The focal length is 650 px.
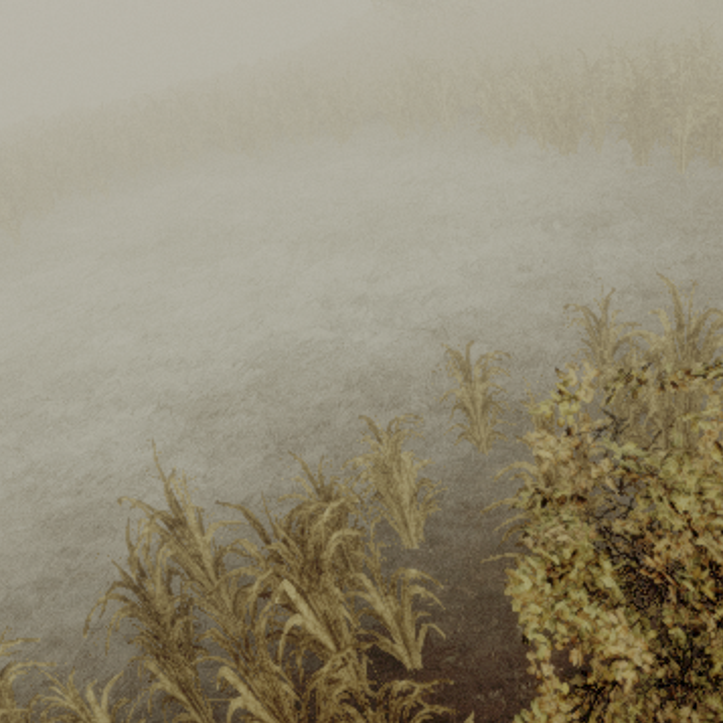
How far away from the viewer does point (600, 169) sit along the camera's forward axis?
41.7 feet

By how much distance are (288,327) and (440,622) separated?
592cm

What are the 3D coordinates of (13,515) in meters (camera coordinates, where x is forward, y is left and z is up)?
(8.54, 4.28, -1.85)

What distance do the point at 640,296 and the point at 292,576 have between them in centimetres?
644

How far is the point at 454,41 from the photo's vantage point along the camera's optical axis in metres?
24.1

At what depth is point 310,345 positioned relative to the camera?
33.0 ft

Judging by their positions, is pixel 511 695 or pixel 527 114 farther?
pixel 527 114

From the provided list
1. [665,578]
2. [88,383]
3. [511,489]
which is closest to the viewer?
[665,578]

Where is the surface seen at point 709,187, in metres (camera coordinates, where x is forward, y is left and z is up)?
(10.96, -6.23, 3.12)

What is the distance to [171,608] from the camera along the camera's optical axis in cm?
523

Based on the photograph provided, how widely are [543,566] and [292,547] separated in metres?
2.29

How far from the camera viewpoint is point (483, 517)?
6.59 meters

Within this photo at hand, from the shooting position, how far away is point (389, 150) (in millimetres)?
16813

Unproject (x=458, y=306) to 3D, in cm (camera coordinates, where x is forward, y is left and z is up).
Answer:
(989, -152, 88)

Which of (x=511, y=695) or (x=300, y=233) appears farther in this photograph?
(x=300, y=233)

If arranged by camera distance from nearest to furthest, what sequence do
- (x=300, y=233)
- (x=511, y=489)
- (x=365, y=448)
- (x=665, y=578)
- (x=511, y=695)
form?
1. (x=665, y=578)
2. (x=511, y=695)
3. (x=511, y=489)
4. (x=365, y=448)
5. (x=300, y=233)

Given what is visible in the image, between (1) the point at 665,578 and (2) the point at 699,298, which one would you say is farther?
(2) the point at 699,298

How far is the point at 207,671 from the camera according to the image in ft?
20.0

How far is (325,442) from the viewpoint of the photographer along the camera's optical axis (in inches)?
320

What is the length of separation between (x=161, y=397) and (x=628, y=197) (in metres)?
8.77
